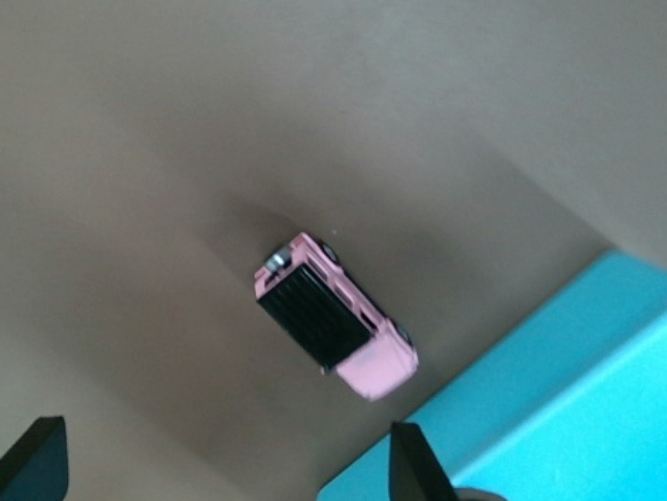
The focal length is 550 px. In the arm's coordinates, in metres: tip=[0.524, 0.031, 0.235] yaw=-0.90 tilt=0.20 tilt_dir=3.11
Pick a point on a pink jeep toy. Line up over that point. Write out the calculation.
Pink jeep toy: pixel (302, 285)
Where the gripper would land: (295, 228)
Gap right in the image ~ 0.010 m
Gap up in the image ~ -0.022 m
Image right, in the arm's axes = (cos(yaw), sin(yaw)) = (cos(-0.90), sin(-0.90)) = (0.622, -0.783)
Image up, in the arm's axes = (-sin(yaw), cos(yaw)) = (0.783, 0.622)
Move = gap right * image right + gap up * image up = 0.010 * (0.622, -0.783) + (-0.022) * (0.783, 0.622) = (-0.011, -0.022) m
Target = tip + move = (0.524, 0.031) + (-0.011, -0.022) = (0.513, 0.009) m
Distance to move = sqrt((-0.011)**2 + (-0.022)**2) = 0.025 m
Lined up already (within 0.02 m)? 0.025 >= 0.02, so no
